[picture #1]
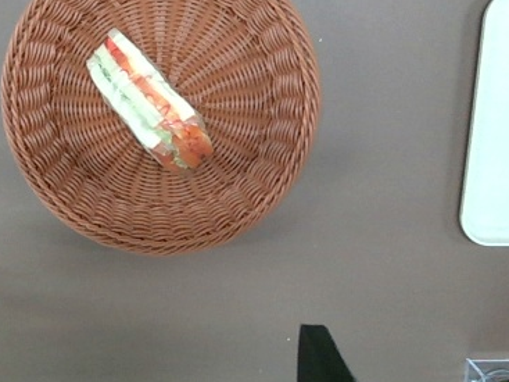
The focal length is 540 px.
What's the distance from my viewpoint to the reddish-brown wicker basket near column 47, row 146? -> roughly 19.9in
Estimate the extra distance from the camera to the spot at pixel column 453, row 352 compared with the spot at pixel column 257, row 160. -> roughly 4.2in
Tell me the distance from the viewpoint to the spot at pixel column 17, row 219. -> roughly 21.6in
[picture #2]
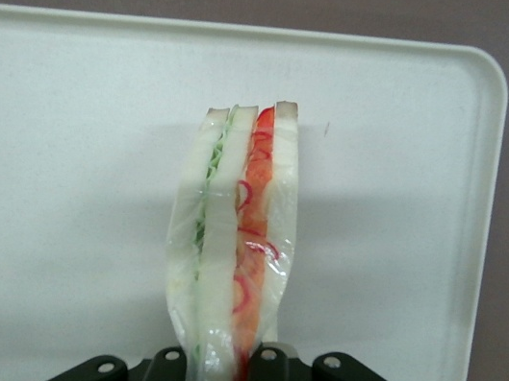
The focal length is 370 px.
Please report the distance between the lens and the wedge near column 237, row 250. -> roughly 5.2in
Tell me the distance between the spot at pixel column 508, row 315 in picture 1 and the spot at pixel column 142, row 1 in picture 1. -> roughly 20.5in
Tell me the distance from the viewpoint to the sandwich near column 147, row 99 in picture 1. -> roughly 16.9in
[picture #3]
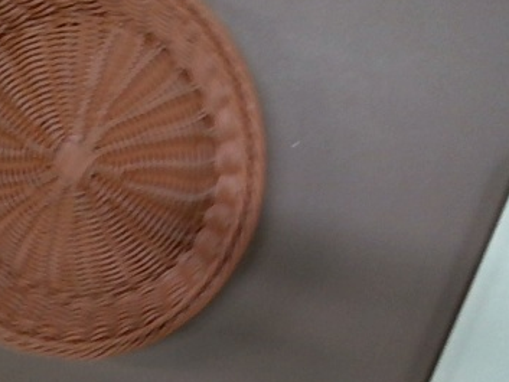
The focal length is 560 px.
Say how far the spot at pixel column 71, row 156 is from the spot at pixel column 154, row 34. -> roughly 4.4in
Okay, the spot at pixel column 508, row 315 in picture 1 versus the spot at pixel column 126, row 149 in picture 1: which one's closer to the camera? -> the spot at pixel column 126, row 149 in picture 1
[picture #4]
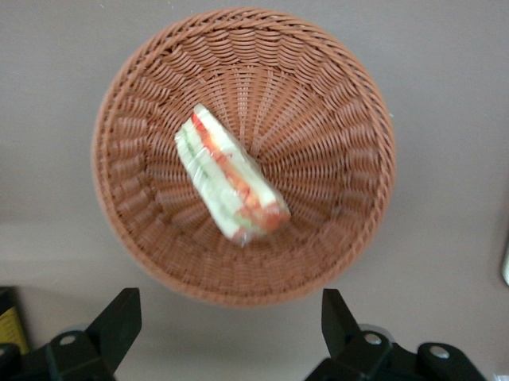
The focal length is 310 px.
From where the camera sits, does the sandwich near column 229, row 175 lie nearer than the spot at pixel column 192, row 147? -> yes
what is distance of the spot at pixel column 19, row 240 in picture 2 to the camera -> roughly 8.9in
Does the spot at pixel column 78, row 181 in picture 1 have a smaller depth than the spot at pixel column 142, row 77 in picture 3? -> no
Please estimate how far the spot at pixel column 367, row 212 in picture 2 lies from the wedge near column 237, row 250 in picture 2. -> roughly 5.8in
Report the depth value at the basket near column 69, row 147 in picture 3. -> roughly 16.9in
